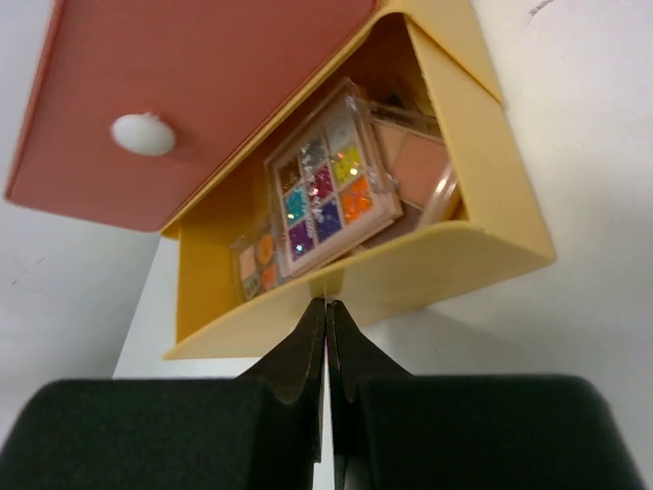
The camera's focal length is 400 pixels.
depth from camera, the multicoloured eyeshadow palette vs the drawer at 481,245: farther
the way the drawer at 481,245 has to move sideways to be horizontally centred in the shot: left.
Toward the white knob, the drawer at 481,245 must move in the image in this vertical direction: up.
For the multicoloured eyeshadow palette to get to the white knob, it must be dragged across the image to the left.
Pushing the white knob to the drawer at 481,245 moves it, in depth from the camera, closer
